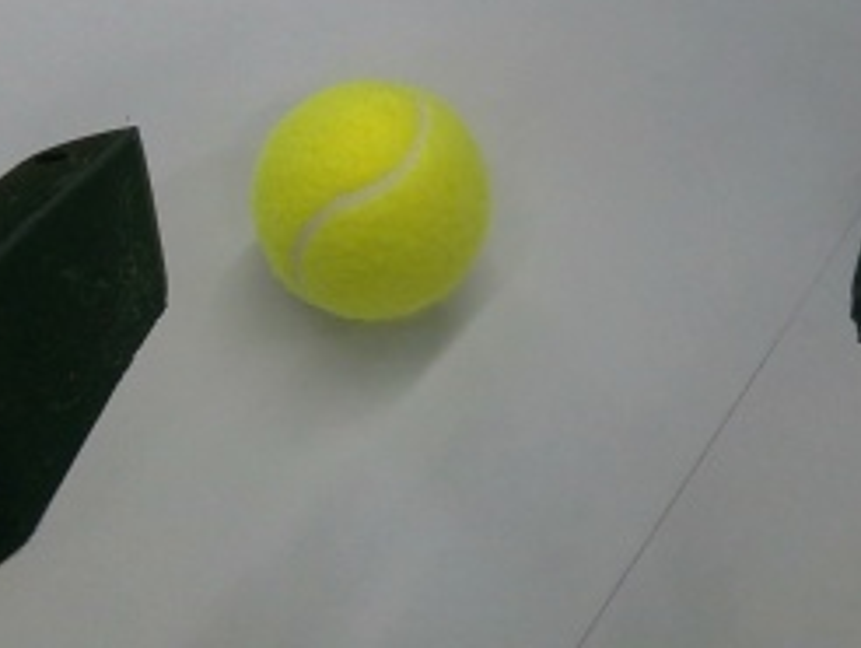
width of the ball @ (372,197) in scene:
63 mm
